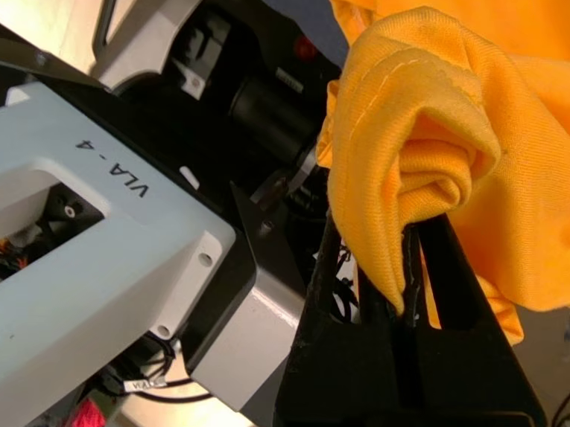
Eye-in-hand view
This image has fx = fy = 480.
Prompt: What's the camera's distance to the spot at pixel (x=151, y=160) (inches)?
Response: 15.0

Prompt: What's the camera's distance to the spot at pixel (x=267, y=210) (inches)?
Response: 17.7

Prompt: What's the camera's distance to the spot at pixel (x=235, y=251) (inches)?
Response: 14.8

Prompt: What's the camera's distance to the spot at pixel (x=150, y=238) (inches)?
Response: 13.1

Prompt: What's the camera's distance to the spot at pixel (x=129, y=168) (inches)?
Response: 14.5

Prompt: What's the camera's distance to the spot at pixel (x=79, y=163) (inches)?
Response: 13.8

